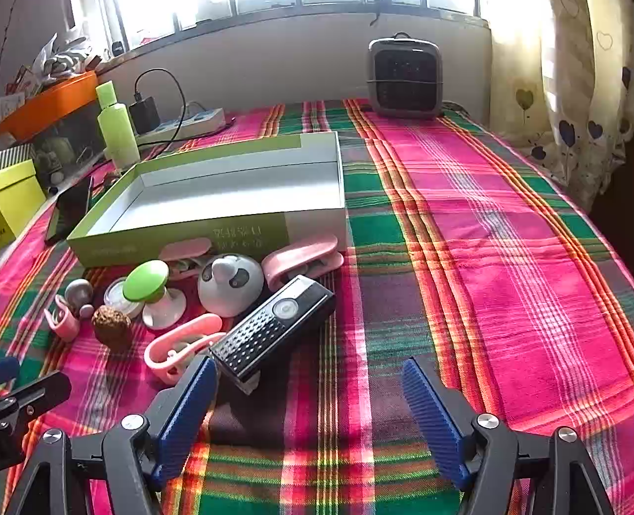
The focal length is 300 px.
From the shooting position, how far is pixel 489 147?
1.141 ft

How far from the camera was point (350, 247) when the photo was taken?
0.210 m

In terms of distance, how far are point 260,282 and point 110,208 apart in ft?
0.715

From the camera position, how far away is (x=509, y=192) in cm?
25.6

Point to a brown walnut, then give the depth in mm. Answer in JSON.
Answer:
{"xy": [111, 325], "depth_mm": 146}

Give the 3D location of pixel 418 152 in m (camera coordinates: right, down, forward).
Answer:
(0.118, -0.124, 0.328)

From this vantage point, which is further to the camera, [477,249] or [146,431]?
[477,249]

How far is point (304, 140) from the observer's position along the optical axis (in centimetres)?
29.6

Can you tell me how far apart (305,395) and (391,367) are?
1.76 inches

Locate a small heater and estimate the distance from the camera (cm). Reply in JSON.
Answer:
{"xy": [405, 78], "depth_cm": 39.0}

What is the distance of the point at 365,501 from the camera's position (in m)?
0.093

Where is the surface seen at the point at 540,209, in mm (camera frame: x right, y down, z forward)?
(214, -50, 232)

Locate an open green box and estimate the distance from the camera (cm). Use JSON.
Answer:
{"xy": [140, 243], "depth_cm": 20.4}

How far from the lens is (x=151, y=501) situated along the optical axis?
0.041 m

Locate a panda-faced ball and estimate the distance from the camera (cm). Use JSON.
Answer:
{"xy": [230, 283], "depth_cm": 17.0}

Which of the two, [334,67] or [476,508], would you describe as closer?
[476,508]

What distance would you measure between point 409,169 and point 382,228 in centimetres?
10.8

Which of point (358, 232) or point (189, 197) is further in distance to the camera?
point (189, 197)

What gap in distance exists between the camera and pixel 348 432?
0.387ft

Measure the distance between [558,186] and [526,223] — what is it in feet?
0.427

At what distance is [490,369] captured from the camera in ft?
0.431

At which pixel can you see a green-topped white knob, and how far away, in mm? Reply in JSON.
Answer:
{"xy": [146, 281], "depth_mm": 161}
